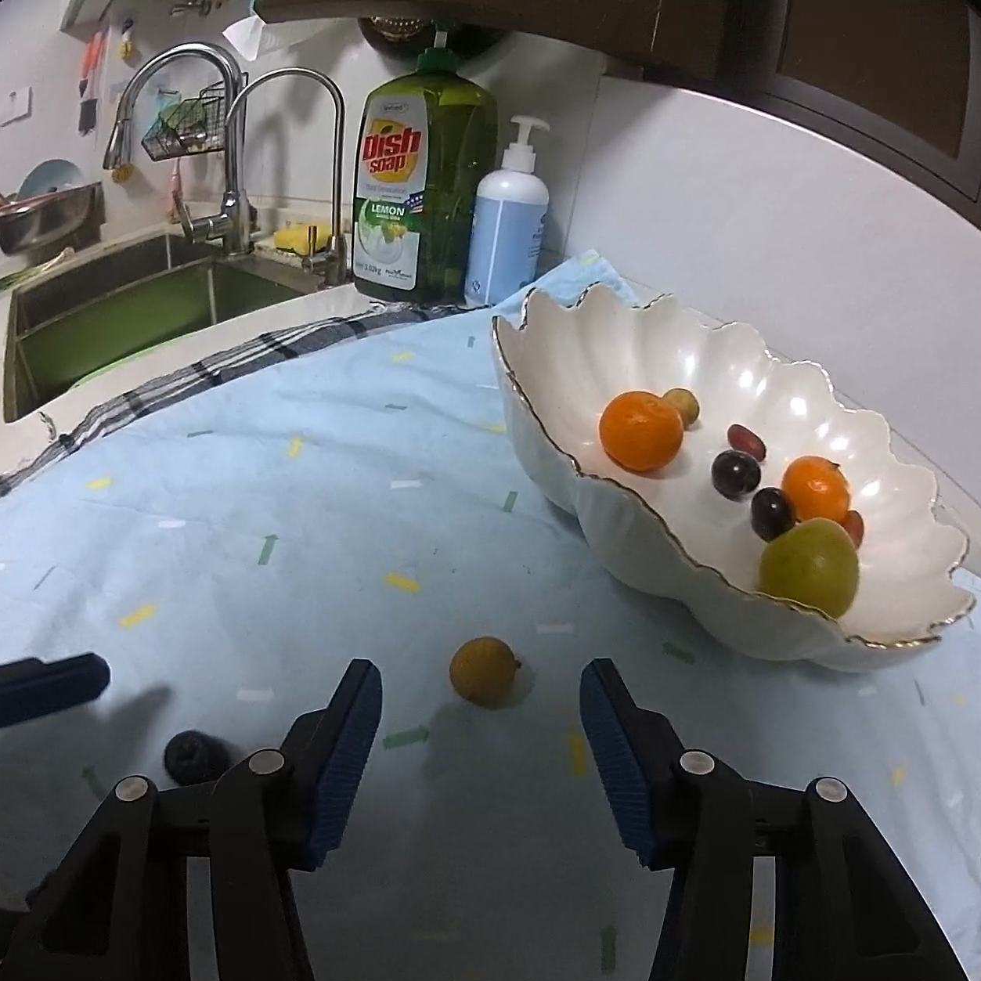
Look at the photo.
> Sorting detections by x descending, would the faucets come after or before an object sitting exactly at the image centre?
after
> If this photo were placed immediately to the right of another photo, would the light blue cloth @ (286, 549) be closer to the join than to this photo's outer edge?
yes
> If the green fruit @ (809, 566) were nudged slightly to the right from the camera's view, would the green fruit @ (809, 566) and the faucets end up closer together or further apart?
further apart
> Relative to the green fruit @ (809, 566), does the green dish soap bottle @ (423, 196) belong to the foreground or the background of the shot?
the background
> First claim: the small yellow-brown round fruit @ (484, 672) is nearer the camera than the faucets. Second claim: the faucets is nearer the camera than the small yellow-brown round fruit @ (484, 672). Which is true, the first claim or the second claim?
the first claim
